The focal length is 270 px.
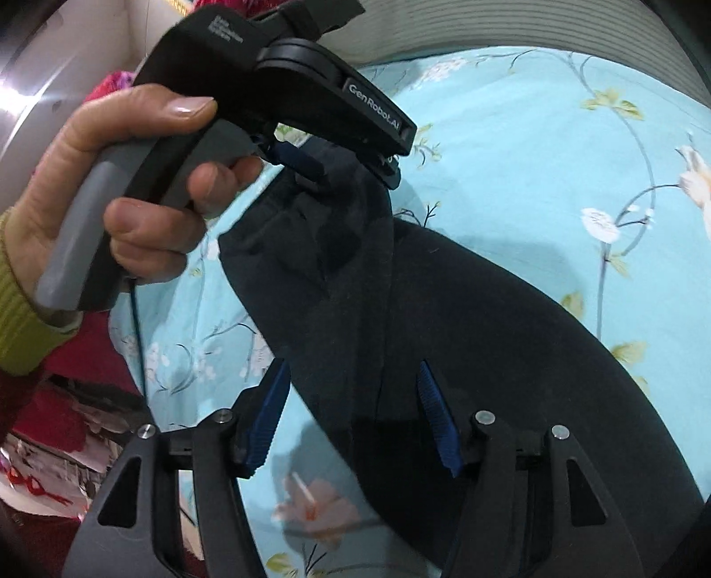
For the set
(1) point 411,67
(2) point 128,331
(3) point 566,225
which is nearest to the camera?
(3) point 566,225

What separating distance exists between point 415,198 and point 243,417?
222mm

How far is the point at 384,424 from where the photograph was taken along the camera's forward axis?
14.0 cm

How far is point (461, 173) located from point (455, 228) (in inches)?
2.61

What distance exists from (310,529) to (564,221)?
28.8 centimetres

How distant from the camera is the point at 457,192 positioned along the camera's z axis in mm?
213

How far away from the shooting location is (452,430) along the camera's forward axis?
0.073 metres

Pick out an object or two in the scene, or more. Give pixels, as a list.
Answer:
- pants (467, 320)
- grey striped headboard (533, 26)

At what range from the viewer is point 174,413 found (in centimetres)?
25.7

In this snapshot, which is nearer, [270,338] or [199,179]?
[199,179]

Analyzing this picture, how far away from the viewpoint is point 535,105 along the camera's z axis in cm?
18.7

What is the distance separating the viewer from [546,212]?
16.3 cm

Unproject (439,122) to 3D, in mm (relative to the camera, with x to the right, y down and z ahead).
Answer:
(99, -195, 257)

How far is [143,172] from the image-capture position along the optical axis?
72 mm

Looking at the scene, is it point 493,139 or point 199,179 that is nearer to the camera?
point 199,179

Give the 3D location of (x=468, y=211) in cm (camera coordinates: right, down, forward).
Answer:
(9.2, -6.7, 19.9)

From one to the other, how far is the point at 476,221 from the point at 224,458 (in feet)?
0.693

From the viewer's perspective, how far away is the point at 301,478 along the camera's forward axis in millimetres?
161
